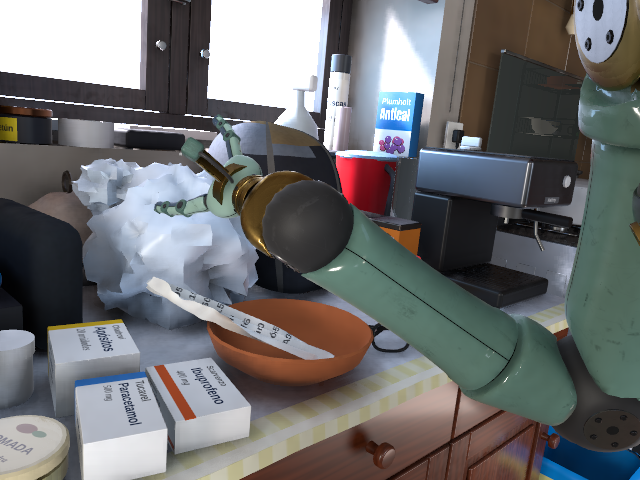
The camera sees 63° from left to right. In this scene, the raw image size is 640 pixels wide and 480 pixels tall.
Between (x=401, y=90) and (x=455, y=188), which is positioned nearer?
(x=455, y=188)

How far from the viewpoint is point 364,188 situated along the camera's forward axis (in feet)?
3.850

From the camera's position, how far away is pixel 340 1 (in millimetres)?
1696

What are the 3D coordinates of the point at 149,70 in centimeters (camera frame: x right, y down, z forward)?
(-43.4, -43.1, 131.8)

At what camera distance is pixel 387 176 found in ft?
3.960

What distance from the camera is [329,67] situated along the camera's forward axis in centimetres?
172.3

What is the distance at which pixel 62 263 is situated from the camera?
1.909ft

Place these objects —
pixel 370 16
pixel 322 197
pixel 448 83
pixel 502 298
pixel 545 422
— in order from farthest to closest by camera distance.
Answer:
1. pixel 370 16
2. pixel 448 83
3. pixel 502 298
4. pixel 545 422
5. pixel 322 197

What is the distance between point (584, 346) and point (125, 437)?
342 mm

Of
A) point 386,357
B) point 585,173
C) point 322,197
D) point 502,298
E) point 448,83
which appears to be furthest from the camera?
point 585,173

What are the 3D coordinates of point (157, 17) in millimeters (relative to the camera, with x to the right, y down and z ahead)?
(-409, -560, 1303)

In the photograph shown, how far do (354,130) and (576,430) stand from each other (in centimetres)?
149.4

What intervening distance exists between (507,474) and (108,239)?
0.825 meters

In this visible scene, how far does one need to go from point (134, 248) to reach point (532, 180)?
0.641m

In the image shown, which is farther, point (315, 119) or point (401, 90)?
point (315, 119)

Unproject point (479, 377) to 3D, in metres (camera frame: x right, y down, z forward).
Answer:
(0.113, 0.098, 0.368)

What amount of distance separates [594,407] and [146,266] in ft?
1.700

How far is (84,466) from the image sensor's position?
0.388m

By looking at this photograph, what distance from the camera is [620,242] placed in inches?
12.27

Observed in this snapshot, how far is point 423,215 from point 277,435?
63.5cm

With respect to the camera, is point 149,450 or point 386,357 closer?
point 149,450

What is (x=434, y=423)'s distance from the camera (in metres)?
0.738

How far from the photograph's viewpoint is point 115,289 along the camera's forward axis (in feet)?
2.224
